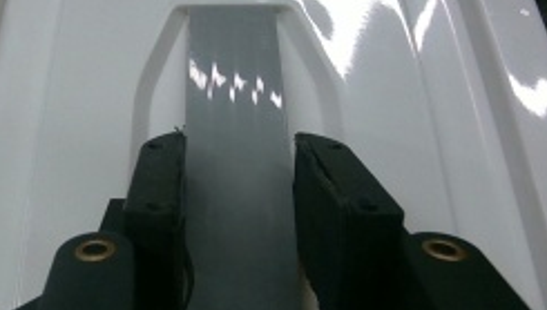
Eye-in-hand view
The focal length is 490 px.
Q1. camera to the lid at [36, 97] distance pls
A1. 13.9 cm

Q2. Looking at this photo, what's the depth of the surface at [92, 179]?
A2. 12.5 cm

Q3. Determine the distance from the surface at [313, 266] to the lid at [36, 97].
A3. 10.0 cm

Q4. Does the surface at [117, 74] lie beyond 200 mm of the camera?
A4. No

